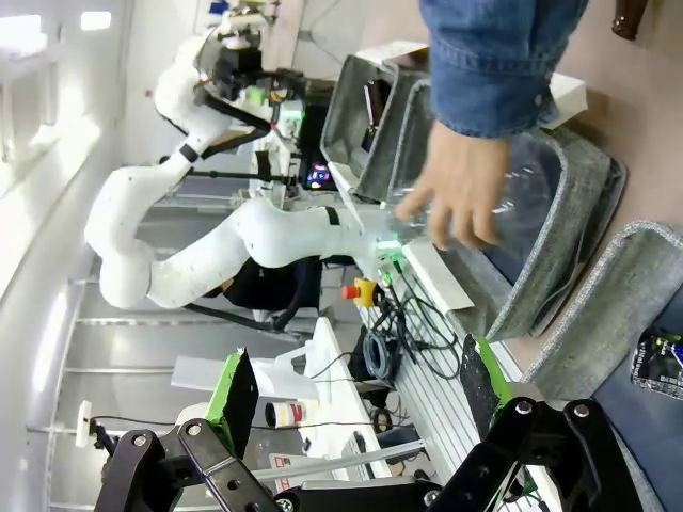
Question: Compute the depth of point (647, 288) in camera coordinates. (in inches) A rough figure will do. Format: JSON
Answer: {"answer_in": 10}

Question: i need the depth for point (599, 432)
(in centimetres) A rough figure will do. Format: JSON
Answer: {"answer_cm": 8}

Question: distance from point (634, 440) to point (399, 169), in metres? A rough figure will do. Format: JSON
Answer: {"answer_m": 0.45}

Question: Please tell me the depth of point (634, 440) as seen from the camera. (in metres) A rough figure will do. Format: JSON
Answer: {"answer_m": 0.27}

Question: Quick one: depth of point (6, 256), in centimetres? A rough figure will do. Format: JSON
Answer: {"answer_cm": 180}

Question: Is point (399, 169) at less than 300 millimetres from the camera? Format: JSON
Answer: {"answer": false}

